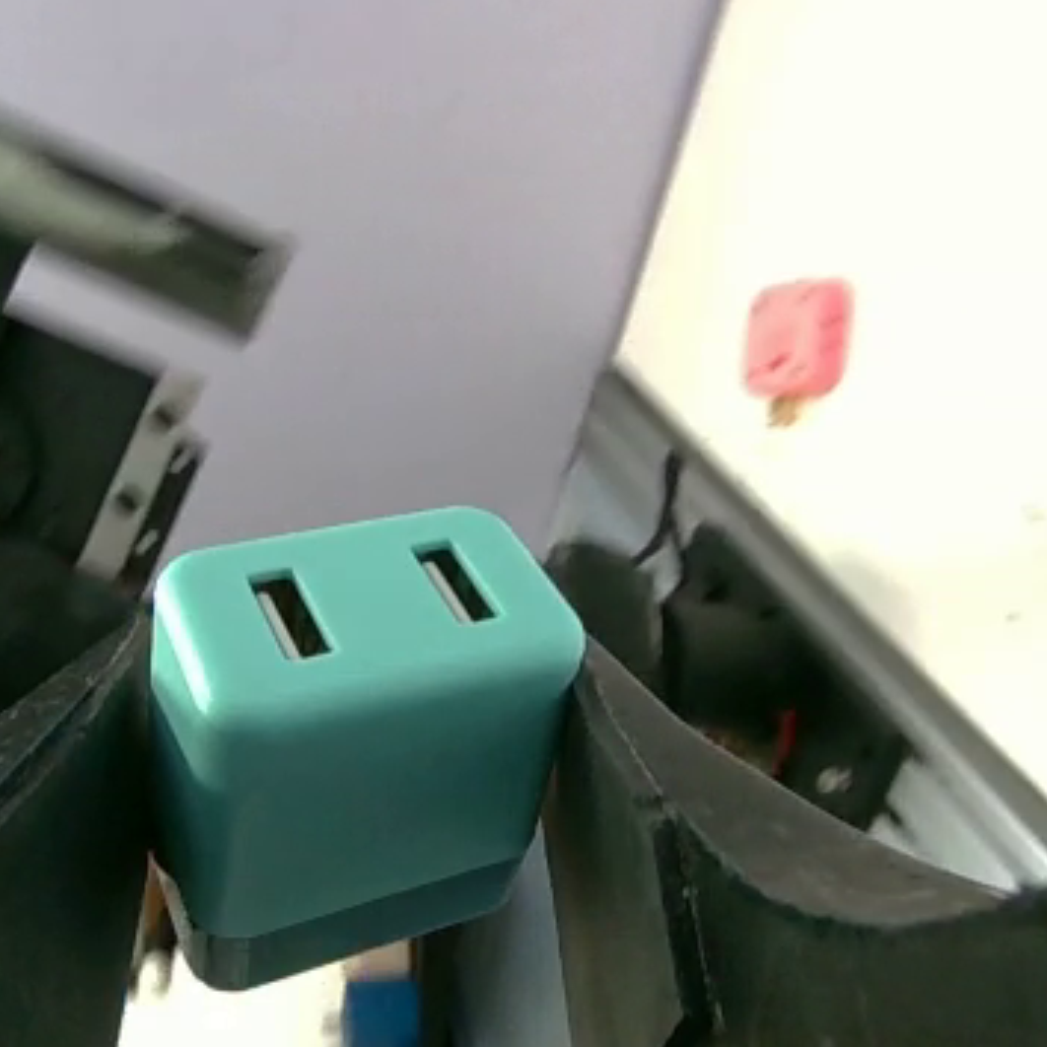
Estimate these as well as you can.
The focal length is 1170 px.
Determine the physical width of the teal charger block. 4.0 cm.
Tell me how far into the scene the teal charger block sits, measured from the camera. 10.5 cm.
